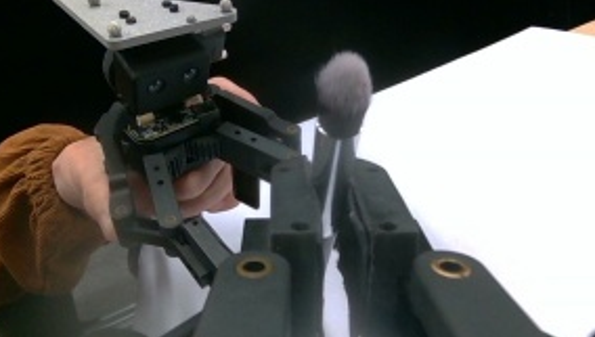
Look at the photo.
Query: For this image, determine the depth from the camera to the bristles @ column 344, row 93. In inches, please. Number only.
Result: 3.1
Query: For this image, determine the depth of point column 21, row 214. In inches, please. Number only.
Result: 12.0
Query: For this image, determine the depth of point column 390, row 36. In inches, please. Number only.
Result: 33.8
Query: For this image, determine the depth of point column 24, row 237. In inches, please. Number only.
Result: 12.3
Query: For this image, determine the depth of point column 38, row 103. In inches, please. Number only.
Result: 31.5
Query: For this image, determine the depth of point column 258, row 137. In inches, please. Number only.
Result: 9.3
